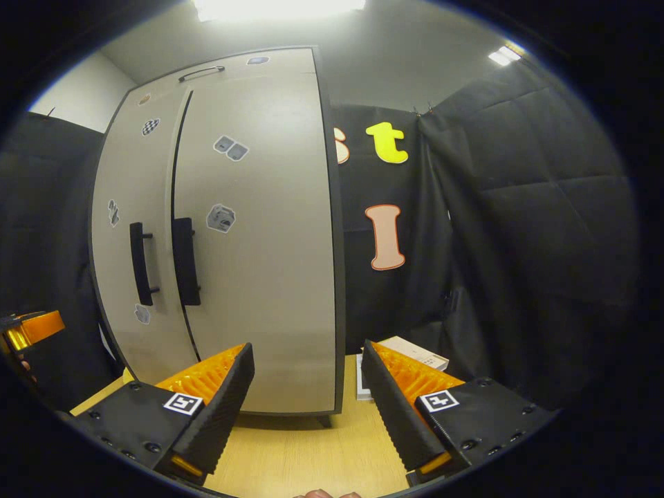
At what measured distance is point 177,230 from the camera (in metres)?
0.256

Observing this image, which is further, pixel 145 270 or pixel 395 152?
pixel 395 152

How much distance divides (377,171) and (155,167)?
0.879 m

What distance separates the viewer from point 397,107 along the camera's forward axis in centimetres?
102.0

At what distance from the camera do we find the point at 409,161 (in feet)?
3.266

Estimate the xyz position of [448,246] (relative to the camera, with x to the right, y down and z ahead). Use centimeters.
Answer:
(55.1, -1.6, 93.7)

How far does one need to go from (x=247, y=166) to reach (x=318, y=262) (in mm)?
200

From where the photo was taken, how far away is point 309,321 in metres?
0.327

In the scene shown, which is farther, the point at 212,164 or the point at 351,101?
the point at 351,101

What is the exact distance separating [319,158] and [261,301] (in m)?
0.264

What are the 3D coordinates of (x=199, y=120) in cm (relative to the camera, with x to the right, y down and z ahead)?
(-22.8, -27.0, 27.8)

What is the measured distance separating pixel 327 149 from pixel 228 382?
34.2 centimetres

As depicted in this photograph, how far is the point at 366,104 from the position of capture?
987 mm

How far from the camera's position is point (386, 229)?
0.941 meters

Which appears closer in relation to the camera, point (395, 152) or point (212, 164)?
point (212, 164)

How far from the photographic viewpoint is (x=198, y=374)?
84 mm

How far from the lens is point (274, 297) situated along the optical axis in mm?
316
